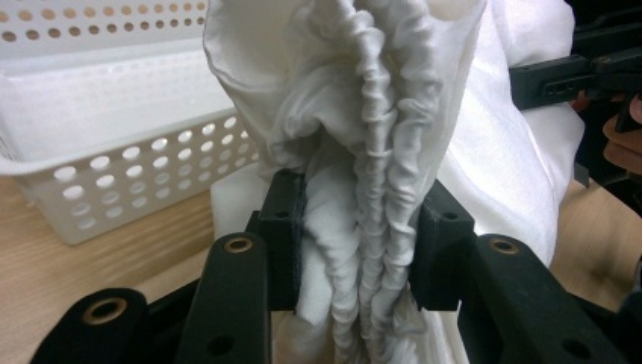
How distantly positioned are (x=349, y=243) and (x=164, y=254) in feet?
0.555

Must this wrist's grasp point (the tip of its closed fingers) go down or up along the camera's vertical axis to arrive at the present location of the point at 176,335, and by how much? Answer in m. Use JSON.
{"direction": "down", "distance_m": 0.023}

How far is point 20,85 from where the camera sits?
262 mm

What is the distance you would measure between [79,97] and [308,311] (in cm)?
29.2

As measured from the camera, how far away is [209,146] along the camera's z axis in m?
0.212

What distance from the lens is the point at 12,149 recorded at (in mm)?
227

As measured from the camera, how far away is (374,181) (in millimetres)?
79

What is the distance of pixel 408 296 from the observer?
0.086 meters

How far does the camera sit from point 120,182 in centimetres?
18.2

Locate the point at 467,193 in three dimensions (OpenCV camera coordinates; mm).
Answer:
(49, 4, 110)

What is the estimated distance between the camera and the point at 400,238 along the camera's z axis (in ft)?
0.267

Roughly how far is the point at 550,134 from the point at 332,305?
0.568ft

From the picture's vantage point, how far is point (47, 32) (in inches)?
10.77

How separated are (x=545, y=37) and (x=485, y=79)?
0.239 feet

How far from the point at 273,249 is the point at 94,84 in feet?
0.976

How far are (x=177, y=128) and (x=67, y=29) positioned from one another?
0.660ft

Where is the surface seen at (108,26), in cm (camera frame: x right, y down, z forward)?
(-19.7, -14.4, 30.1)

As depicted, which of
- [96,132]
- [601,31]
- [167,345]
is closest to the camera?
[167,345]

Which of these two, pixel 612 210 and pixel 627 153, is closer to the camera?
pixel 627 153

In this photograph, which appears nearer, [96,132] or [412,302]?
[412,302]

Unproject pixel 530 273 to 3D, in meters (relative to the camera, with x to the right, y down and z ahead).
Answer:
(0.040, 0.017, 0.062)

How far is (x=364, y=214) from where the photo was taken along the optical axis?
85mm

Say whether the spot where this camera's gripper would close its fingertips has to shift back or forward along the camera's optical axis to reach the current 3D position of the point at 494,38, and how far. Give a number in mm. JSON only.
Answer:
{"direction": "forward", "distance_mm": 43}

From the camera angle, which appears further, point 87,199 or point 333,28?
point 87,199

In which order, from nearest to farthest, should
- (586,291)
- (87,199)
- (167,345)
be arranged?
(167,345) < (87,199) < (586,291)

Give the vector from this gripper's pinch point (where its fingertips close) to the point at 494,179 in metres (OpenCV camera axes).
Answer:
(0.054, -0.008, 0.007)

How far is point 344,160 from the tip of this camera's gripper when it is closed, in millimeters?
22
